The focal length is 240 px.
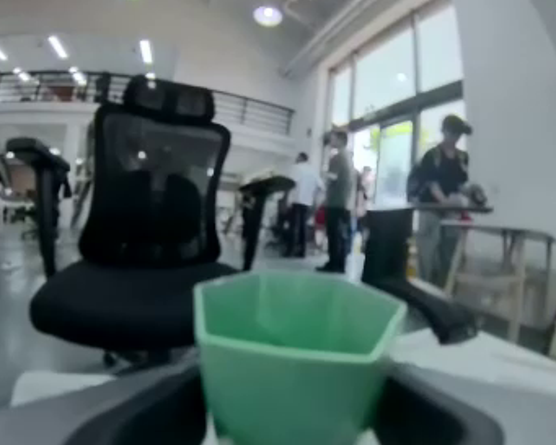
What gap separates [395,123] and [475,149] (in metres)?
1.732

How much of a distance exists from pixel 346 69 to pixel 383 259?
19.769ft

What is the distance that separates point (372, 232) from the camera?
7.53 inches

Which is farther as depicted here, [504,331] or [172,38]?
[172,38]

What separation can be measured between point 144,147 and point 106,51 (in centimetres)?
610.1

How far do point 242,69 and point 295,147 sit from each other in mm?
2340

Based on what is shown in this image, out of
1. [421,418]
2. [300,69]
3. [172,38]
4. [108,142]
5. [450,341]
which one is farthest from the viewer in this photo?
[300,69]

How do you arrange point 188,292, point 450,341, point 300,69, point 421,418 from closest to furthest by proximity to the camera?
1. point 421,418
2. point 450,341
3. point 188,292
4. point 300,69

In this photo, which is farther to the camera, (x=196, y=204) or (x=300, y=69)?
(x=300, y=69)

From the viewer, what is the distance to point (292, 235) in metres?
4.376

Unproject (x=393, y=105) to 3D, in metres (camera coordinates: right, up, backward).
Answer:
(1.834, 1.919, -3.561)

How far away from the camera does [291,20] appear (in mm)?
5042

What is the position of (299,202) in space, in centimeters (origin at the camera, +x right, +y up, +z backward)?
(36.8, 34.4, -426.6)

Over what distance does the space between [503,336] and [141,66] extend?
24.680ft

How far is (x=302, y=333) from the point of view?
113 millimetres

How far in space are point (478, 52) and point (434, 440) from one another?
360.0cm

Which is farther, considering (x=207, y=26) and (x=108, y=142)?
(x=207, y=26)

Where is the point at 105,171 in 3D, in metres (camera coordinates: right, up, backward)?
(-0.562, 0.172, -0.710)

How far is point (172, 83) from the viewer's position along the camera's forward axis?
2.861 feet

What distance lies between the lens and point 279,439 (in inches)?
2.78

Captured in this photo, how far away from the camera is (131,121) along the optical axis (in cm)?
78.7

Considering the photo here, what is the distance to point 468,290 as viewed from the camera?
6.492 ft

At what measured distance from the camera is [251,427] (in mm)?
72
